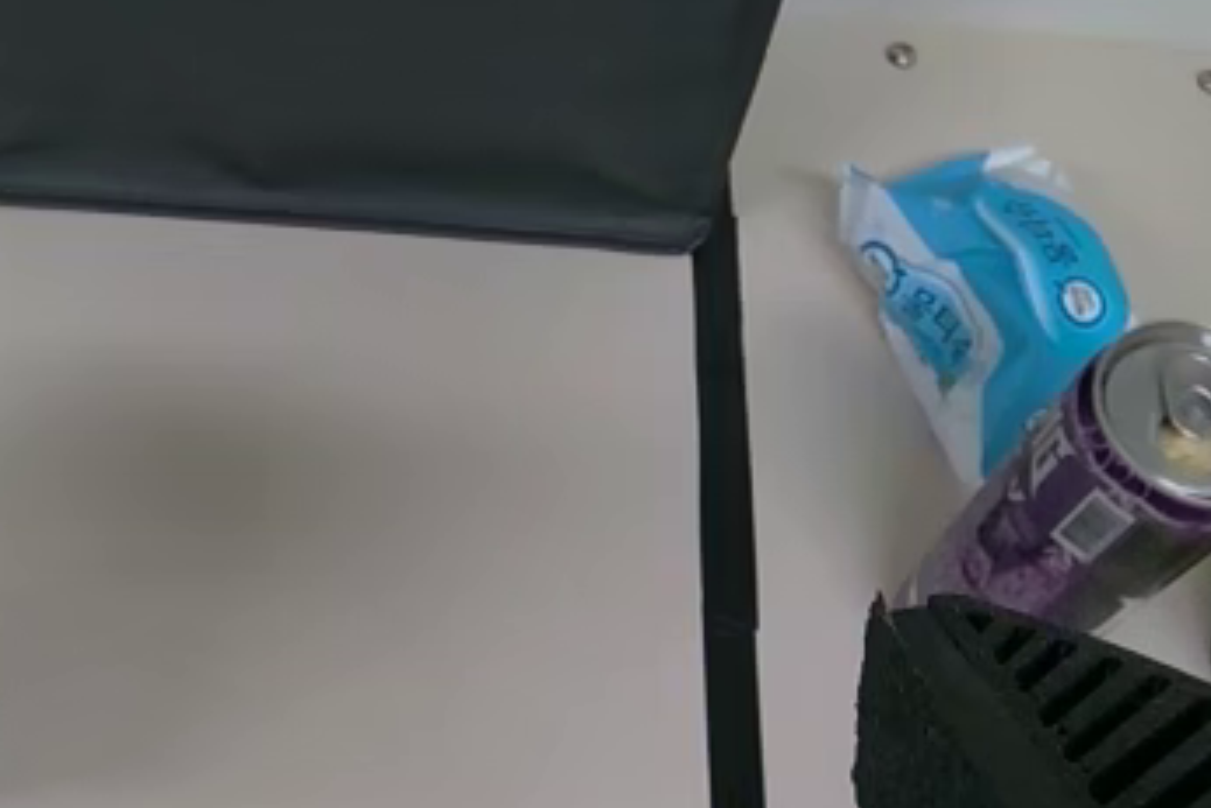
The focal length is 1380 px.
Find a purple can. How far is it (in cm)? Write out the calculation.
Pixel: (1167, 449)
Edges: (1029, 426), (1177, 575)
Apparent size = √((1177 − 1029)² + (575 − 426)²) = 210 px
Physical size ≈ 5.4 cm
Distance from the camera = focal length × physical size / apparent size = 1380 × 5.4 / 210 = 35.5 cm
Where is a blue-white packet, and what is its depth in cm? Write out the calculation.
Pixel: (1002, 292)
Edges: (890, 336), (1094, 234)
Apparent size = √((1094 − 890)² + (336 − 234)²) = 228 px
Physical size ≈ 7.8 cm
Distance from the camera = focal length × physical size / apparent size = 1380 × 7.8 / 228 = 47.2 cm
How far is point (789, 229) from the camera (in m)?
0.543
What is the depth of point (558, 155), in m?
0.492
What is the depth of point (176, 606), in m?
0.457
